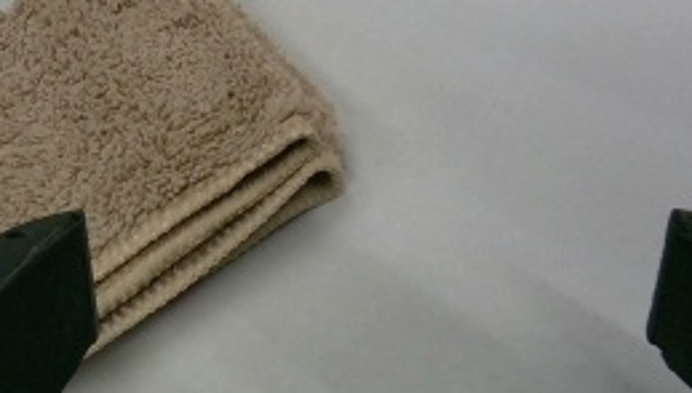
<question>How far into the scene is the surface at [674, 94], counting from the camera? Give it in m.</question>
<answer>I'd say 0.144 metres.</answer>
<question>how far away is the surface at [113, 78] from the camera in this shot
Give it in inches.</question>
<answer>Roughly 6.2 inches.</answer>
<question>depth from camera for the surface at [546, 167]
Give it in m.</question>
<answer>Around 0.140 metres.</answer>
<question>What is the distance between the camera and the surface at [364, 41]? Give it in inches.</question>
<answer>Somewhere near 6.7 inches.</answer>
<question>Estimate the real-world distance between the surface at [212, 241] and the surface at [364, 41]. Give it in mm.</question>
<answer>Somewhere around 77 millimetres.</answer>
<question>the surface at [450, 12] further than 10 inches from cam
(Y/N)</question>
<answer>N</answer>
